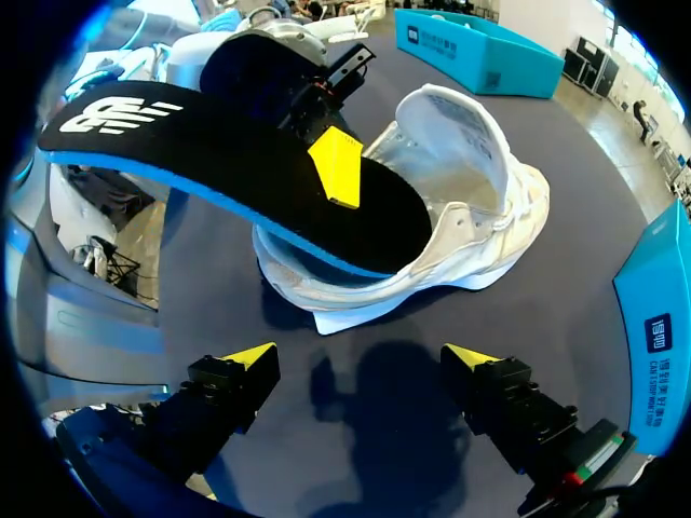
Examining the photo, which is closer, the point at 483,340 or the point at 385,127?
the point at 483,340

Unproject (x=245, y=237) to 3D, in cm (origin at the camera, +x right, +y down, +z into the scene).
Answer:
(-14.1, -3.4, 25.3)

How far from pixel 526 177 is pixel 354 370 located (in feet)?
0.750

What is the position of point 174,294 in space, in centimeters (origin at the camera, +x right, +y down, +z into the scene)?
(-26.6, 4.1, 24.3)

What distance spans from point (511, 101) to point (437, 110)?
1.405 ft

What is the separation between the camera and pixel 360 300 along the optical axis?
5.15 inches

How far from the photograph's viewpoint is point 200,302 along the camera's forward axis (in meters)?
0.232

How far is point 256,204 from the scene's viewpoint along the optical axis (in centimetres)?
7.3

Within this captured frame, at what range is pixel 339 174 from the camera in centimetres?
10.2

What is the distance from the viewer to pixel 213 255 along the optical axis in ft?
0.828

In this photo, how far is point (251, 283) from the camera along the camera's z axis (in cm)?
23.2

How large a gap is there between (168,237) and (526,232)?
48.4cm

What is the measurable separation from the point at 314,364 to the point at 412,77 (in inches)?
21.01

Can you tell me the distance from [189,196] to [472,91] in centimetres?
56.7

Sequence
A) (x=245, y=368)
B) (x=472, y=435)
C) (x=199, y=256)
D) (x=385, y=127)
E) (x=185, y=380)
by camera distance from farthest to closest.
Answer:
(x=385, y=127), (x=199, y=256), (x=185, y=380), (x=472, y=435), (x=245, y=368)

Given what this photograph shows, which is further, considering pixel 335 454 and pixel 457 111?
pixel 335 454

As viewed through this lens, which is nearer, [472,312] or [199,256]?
[472,312]

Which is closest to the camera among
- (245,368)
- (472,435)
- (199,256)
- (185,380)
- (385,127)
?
(245,368)

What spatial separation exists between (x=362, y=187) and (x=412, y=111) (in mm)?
54

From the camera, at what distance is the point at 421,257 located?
0.118m

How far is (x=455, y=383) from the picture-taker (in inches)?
3.57

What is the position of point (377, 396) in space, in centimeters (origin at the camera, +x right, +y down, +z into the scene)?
(1.5, 11.8, 18.0)

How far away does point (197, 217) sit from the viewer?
11.08 inches
